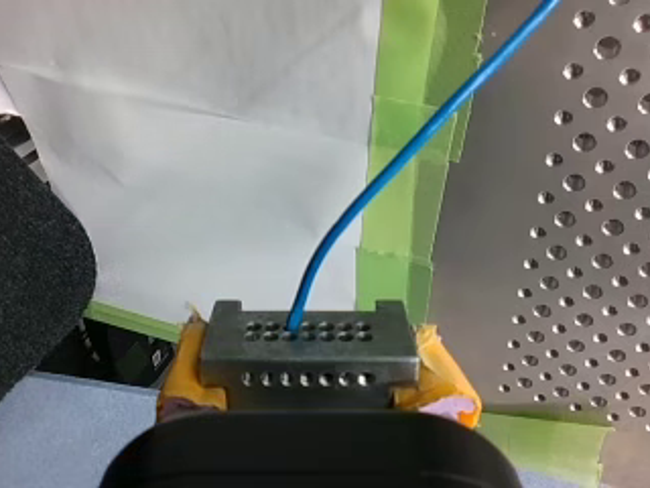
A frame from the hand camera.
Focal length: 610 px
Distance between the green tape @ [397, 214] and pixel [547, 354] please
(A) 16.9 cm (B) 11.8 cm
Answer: B
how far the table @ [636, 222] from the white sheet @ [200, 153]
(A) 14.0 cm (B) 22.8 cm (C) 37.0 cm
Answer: B
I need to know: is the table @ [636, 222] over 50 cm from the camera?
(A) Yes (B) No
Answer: B
